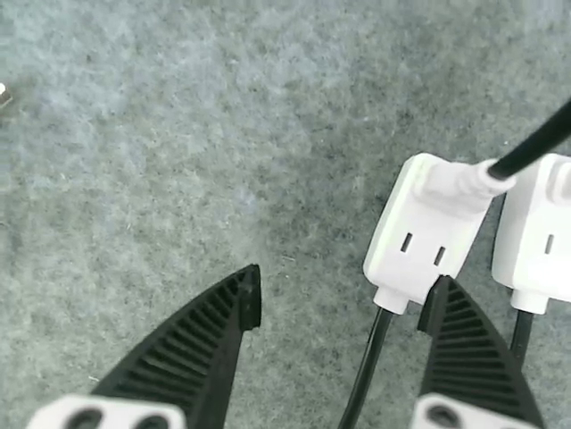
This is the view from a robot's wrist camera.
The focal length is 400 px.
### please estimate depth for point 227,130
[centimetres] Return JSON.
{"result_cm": 15.6}

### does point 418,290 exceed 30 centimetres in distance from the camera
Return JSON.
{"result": false}

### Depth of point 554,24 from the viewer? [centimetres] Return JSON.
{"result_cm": 15.6}

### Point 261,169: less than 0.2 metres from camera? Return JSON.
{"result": true}

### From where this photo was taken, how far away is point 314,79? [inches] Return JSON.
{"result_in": 6.1}

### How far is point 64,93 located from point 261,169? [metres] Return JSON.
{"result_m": 0.081}

